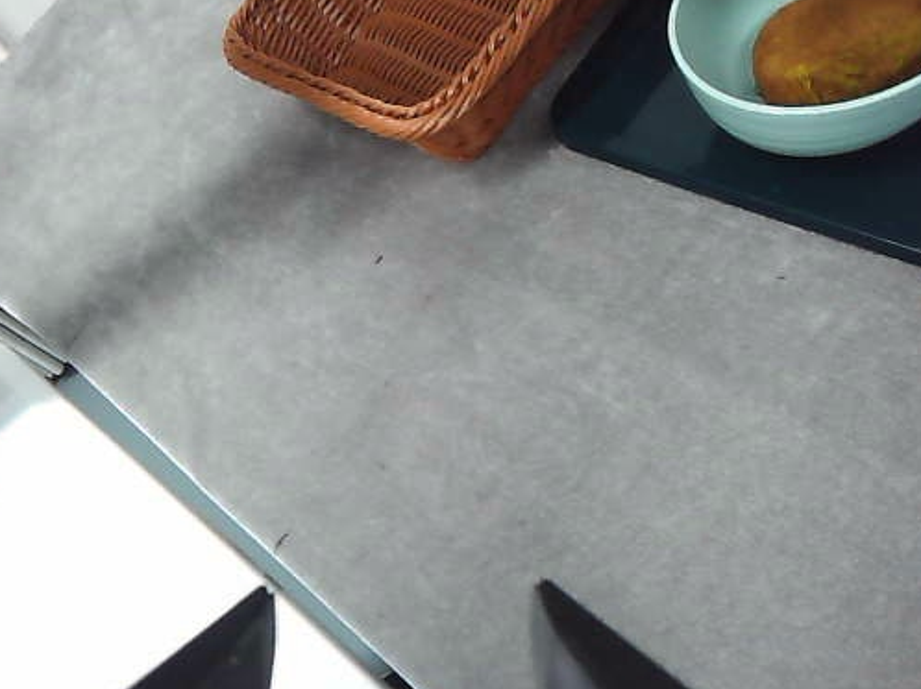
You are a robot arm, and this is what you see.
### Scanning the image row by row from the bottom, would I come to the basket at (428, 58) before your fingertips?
No.

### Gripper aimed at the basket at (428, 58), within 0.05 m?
no

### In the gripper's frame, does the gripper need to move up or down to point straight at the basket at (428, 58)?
You'd move up.

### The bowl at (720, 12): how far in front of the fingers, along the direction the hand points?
Around 29.6 cm to go.

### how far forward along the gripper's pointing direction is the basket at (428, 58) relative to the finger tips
About 41.7 cm, forward only.

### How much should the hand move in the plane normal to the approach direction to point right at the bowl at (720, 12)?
It's 13.8 cm to the right and 10.2 cm up.

